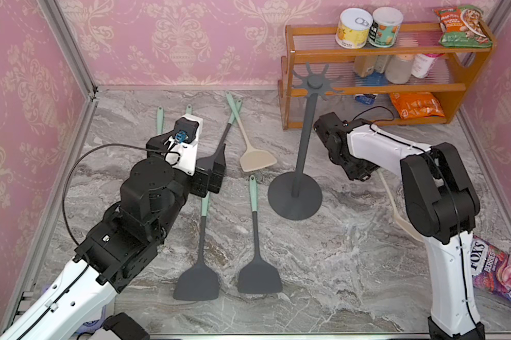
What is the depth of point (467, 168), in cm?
103.8
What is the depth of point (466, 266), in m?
0.61
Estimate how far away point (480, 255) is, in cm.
85.3
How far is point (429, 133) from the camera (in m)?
1.12
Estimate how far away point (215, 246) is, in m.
0.91
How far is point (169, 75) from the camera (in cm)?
122.9
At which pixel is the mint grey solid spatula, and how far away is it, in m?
(261, 276), 0.835 m
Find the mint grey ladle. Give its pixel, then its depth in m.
(199, 282), 0.855 m
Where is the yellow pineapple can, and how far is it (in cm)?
(352, 32), 87.4 cm
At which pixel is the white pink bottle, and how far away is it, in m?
(423, 61), 0.985 m
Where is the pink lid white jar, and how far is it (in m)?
(399, 68), 1.007 m
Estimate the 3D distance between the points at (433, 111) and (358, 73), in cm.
26.9
